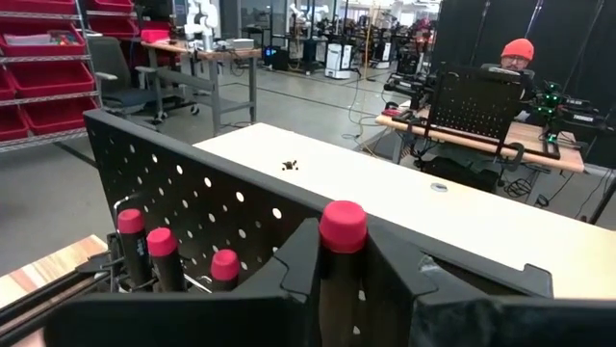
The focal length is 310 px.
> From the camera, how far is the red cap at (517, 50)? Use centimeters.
199.3 cm
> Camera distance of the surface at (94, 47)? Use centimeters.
304.4 cm
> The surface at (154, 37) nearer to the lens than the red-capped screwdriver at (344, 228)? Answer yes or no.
no
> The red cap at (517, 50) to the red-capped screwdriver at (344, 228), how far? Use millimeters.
2468 mm
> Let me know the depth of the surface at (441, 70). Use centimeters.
195.4 cm
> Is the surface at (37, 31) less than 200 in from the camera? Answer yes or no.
yes
